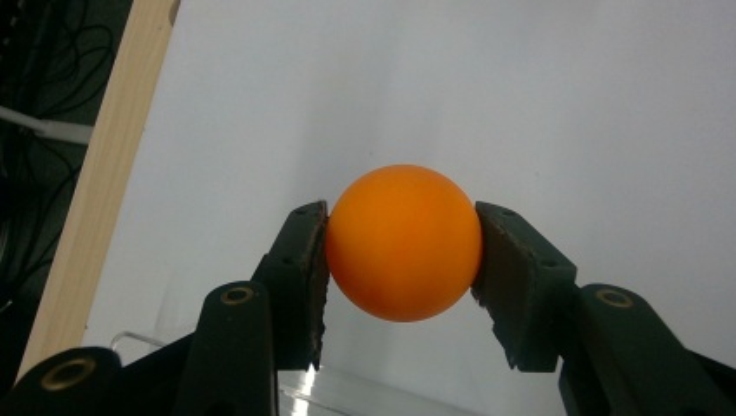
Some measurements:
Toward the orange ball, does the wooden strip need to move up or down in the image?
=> Up
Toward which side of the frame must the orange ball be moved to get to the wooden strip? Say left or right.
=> Left
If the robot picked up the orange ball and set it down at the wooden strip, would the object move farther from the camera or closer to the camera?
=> Farther
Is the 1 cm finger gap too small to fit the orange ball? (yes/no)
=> Yes
